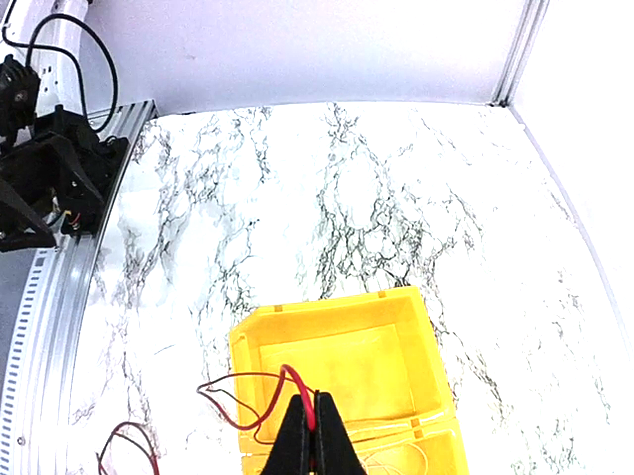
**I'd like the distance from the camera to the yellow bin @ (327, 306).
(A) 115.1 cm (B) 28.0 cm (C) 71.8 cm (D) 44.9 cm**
B

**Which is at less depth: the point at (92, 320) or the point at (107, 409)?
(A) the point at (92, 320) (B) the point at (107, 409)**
B

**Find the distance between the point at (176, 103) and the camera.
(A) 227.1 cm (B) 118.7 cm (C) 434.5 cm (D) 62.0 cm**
D

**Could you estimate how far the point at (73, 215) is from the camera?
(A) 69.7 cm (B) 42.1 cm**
B

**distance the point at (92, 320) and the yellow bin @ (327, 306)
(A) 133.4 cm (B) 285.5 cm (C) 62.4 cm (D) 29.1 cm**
D

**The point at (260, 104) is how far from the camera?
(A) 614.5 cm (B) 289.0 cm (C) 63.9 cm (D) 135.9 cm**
C

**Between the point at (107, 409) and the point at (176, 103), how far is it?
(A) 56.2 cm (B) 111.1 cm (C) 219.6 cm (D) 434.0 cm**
A

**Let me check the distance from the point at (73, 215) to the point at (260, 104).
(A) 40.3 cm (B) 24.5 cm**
A

